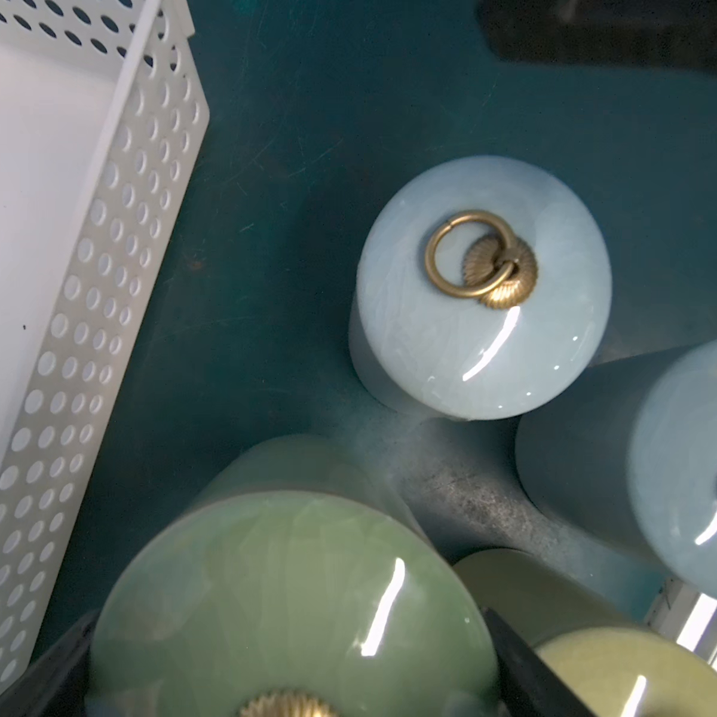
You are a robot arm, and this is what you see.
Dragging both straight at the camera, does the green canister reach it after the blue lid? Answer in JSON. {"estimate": "no"}
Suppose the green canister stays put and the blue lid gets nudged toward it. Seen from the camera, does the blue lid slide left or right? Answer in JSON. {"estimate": "left"}
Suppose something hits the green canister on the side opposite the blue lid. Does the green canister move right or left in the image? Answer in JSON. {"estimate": "right"}
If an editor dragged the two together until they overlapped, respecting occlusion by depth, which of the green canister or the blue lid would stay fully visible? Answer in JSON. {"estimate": "the green canister"}
